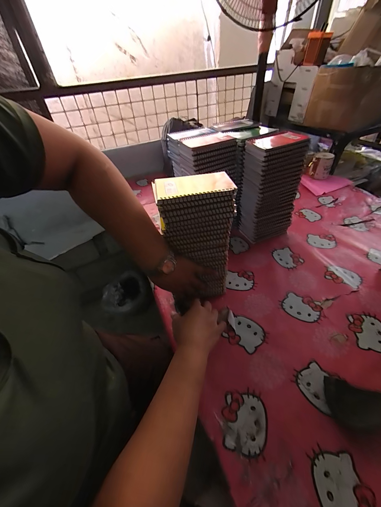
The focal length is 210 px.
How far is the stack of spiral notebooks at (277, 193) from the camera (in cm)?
61.4
